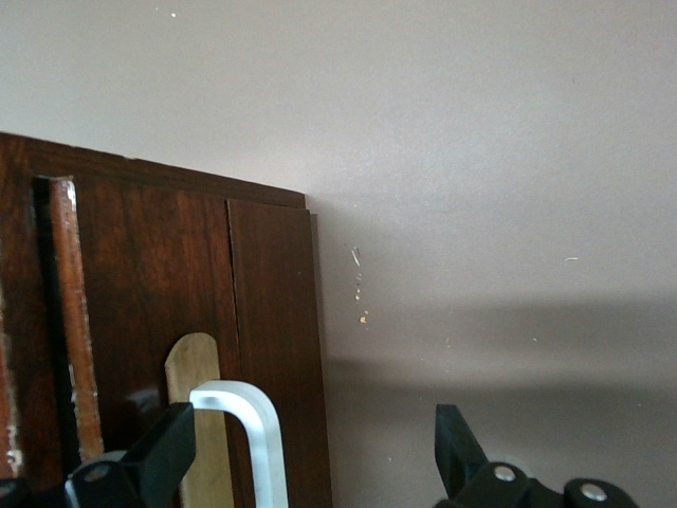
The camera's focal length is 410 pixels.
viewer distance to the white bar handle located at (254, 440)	0.154 m
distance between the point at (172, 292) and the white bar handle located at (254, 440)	0.064 m
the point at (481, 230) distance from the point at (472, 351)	0.082 m
